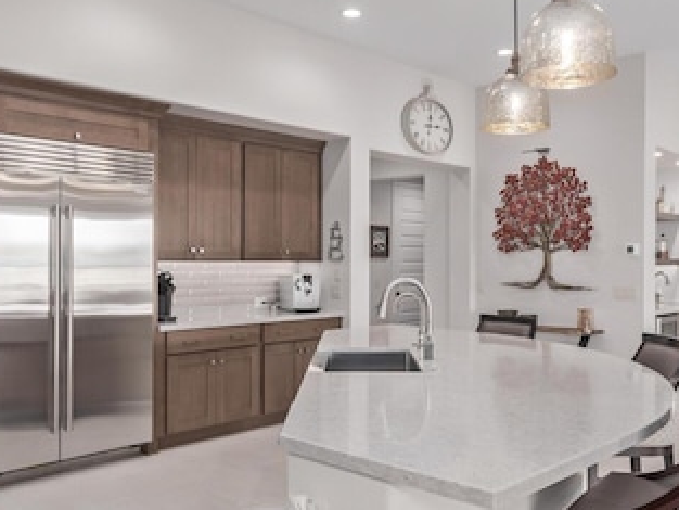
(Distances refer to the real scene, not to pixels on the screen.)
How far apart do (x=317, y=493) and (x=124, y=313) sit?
3.08m

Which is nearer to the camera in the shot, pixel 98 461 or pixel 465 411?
pixel 465 411

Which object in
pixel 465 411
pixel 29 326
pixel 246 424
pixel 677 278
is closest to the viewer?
pixel 465 411

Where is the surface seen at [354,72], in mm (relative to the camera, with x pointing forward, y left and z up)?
(5927, -141, 1516)

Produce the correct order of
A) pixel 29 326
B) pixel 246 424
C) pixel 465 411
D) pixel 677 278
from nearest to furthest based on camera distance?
pixel 465 411
pixel 29 326
pixel 246 424
pixel 677 278

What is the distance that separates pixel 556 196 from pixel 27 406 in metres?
4.63

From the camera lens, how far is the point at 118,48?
446cm

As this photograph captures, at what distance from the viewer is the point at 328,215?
20.1 feet

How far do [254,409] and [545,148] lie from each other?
3536 millimetres

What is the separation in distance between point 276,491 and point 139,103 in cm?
257

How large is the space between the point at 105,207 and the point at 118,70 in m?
0.84

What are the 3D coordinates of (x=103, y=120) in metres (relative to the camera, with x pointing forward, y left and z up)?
(4.50, 1.46, 0.83)

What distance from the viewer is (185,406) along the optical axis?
4.92 metres

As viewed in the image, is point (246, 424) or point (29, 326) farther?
point (246, 424)

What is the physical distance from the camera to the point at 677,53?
5856 millimetres

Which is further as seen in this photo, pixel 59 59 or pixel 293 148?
pixel 293 148

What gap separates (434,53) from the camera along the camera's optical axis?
6.03 metres

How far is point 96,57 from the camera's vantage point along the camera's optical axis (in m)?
4.36

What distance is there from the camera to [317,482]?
5.65 feet

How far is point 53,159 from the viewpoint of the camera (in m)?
4.24

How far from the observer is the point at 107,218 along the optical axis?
175 inches

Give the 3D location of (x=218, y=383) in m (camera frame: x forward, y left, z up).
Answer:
(5.11, 0.87, -0.93)

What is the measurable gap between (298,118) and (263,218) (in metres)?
0.87
